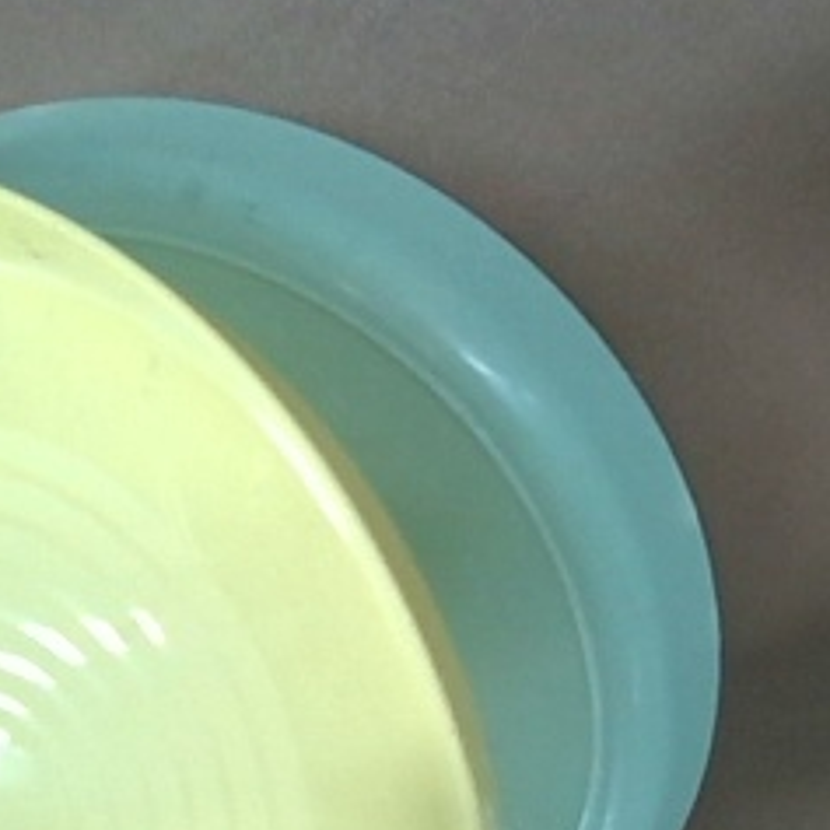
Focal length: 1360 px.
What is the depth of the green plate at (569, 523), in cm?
21.8
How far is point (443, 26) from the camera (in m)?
0.196
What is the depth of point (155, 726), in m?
0.184
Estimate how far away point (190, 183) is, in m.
0.207
